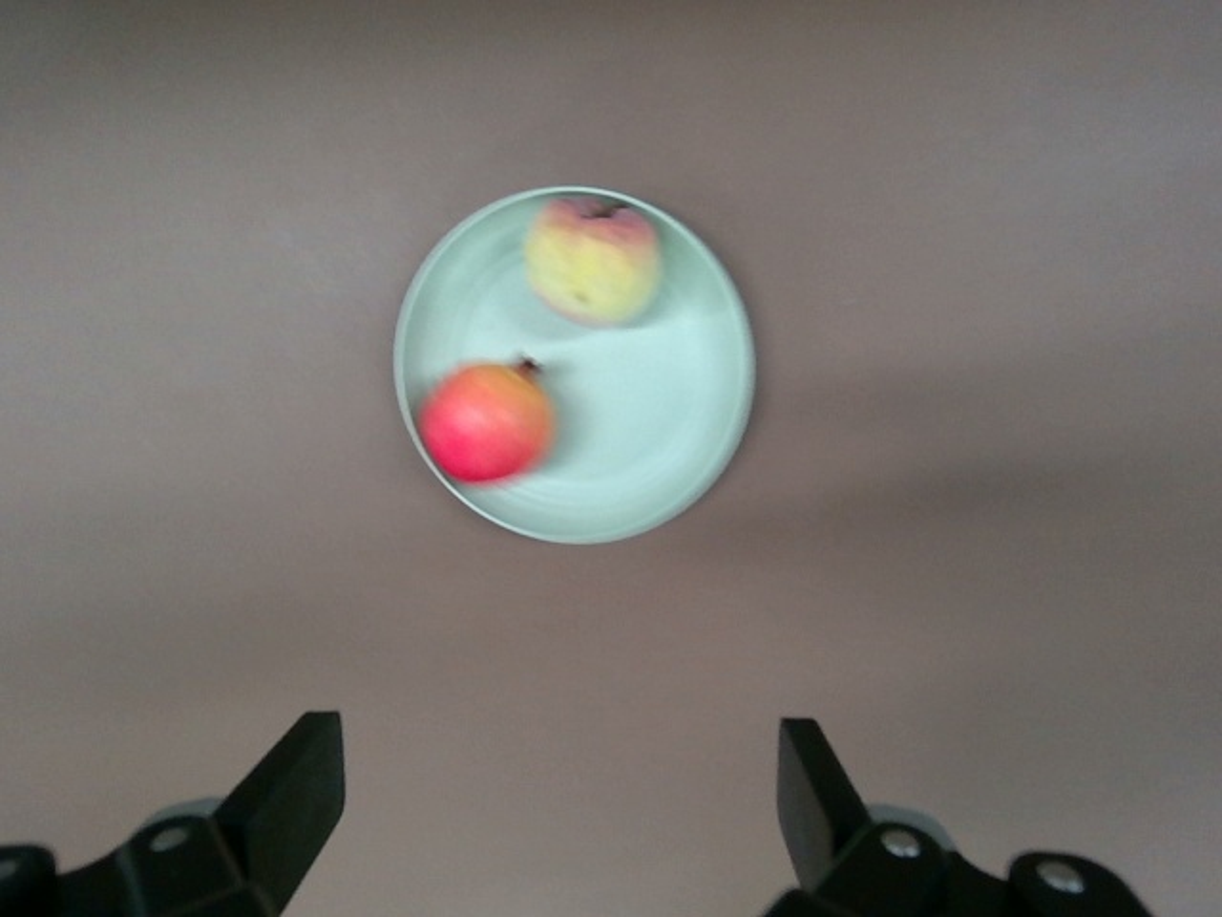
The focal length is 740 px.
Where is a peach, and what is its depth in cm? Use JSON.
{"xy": [594, 260], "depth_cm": 41.3}
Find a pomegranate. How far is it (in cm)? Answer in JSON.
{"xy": [487, 423], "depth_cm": 42.9}
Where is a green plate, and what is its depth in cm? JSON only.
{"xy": [659, 392], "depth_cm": 49.6}
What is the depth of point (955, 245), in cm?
46.8
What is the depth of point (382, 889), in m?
0.59
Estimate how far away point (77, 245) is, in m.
0.49
